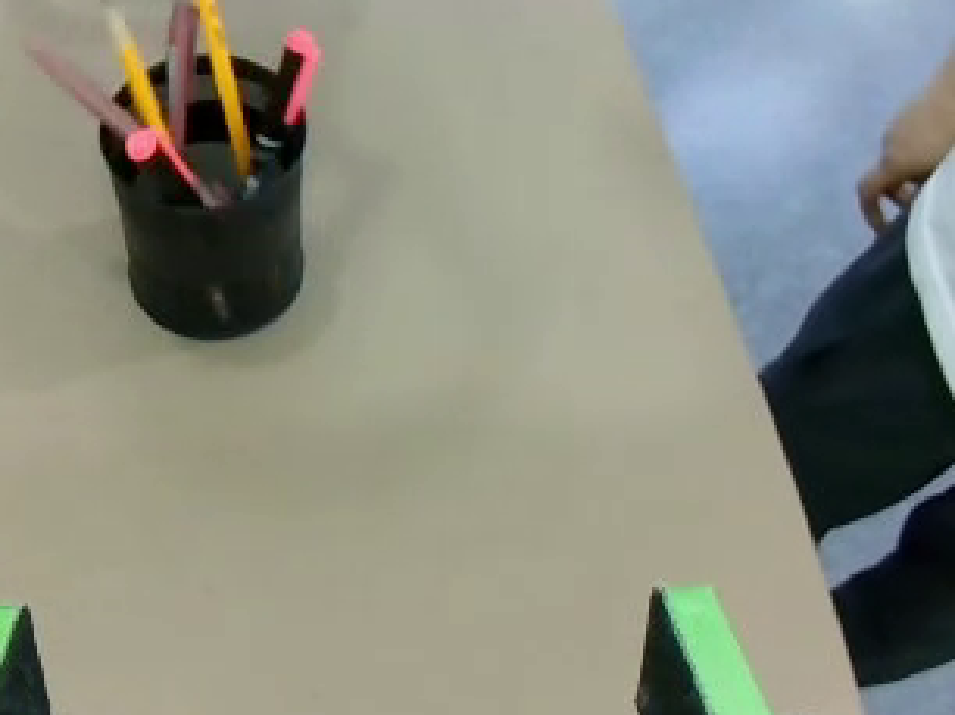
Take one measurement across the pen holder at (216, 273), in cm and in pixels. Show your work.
Physical span ≈ 10.8 cm
Edges: (193, 94), (245, 332)
Span in pixels = √((245 − 193)² + (332 − 94)²) = 244 px
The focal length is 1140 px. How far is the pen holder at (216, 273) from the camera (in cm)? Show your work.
Distance from the camera = focal length × physical span / span in pixels = 1140 × 10.8 / 244 = 50.5 cm
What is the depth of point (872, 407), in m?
0.756
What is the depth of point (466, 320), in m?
0.517
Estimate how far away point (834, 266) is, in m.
1.720
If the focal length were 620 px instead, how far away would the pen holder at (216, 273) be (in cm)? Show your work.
Distance from the camera = focal length × physical span / span in pixels = 620 × 10.8 / 244 = 27.4 cm
